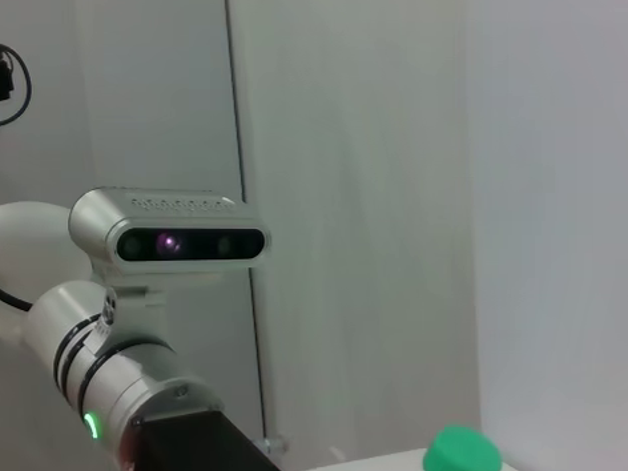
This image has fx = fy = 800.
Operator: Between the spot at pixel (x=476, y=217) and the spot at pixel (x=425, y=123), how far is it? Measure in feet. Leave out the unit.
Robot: 1.3
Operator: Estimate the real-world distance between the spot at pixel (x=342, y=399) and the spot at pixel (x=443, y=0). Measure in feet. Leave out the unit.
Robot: 2.9
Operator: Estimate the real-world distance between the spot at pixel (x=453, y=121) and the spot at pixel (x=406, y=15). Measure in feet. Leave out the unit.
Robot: 0.7
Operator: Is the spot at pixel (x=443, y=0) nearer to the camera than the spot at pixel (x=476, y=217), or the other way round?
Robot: spot at pixel (x=476, y=217)
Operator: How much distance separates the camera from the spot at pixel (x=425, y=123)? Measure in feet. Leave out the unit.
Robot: 4.3
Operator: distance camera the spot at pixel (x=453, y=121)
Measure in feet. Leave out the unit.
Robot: 4.0
